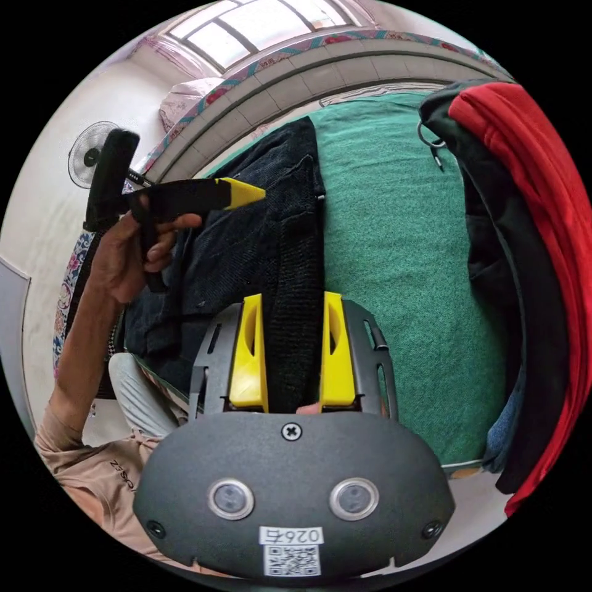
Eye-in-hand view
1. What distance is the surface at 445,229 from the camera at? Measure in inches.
6.8in
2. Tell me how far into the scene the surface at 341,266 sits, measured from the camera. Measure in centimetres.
22.7cm
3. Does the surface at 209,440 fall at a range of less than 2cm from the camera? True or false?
false
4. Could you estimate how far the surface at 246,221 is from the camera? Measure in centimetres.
31.8cm
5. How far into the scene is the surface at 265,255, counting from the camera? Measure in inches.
10.7in
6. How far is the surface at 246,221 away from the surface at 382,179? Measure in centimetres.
26.4cm
